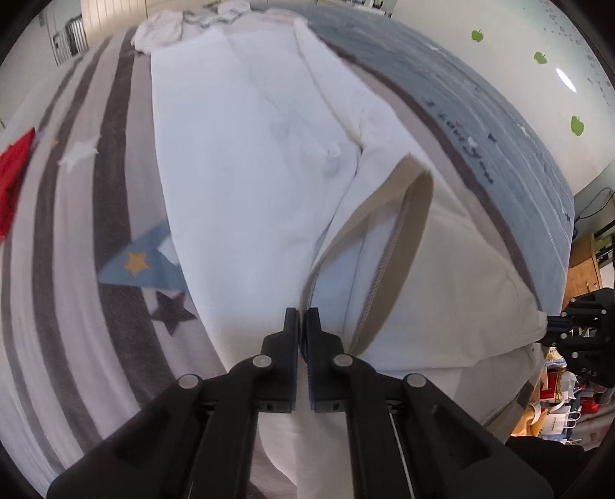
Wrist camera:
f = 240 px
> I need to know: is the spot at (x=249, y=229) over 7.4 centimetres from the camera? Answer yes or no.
yes
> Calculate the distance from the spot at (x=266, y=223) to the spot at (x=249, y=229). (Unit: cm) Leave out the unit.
1.2
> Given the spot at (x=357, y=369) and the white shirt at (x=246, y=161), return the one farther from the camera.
white shirt at (x=246, y=161)
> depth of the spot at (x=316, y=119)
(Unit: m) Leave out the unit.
0.189
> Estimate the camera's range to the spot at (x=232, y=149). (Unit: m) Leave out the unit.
0.171
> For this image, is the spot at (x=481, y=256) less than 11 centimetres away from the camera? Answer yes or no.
no
